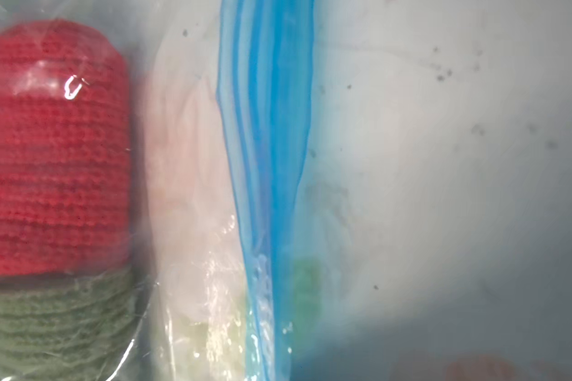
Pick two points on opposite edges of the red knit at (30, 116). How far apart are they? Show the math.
True size ≈ 8.2 cm
Endpoints: (23, 274), (35, 21)
Apparent size = √((35 − 23)² + (274 − 21)²) = 253 px
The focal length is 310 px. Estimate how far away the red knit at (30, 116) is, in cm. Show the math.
Distance from the camera = focal length × true size / apparent size = 310 × 8.2 / 253 = 10.0 cm
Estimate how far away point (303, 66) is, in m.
0.087
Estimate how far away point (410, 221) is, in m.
0.074
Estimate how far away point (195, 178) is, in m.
0.103
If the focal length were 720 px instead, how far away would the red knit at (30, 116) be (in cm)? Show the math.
Distance from the camera = focal length × true size / apparent size = 720 × 8.2 / 253 = 23.3 cm
